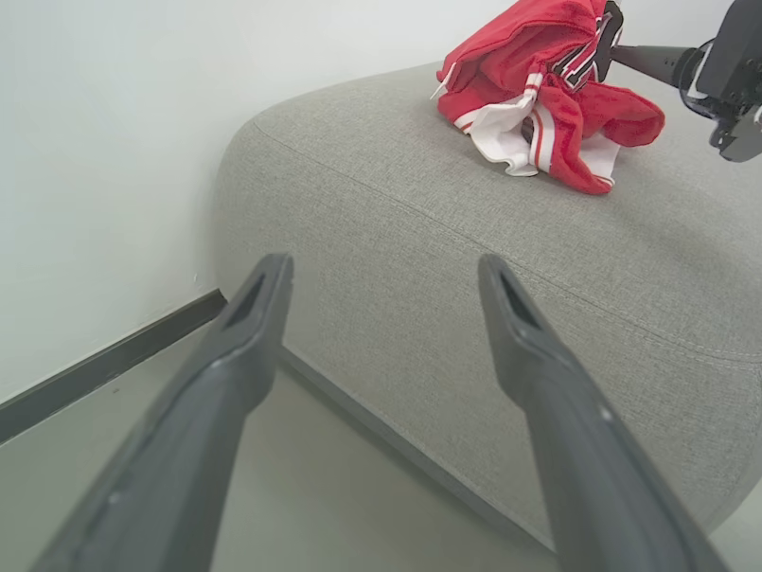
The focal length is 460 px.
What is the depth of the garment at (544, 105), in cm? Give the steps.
True size ≈ 14.3 cm
Edge pixels: (490, 161), (615, 35)
Size in pixels = √((615 - 490)² + (161 - 35)²) = 177 px
Distance from the camera = focal length · true size / size in pixels = 460 · 14.3 / 177 = 37.2 cm
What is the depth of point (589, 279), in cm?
33.4
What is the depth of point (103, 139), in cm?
43.8
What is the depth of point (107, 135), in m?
0.439
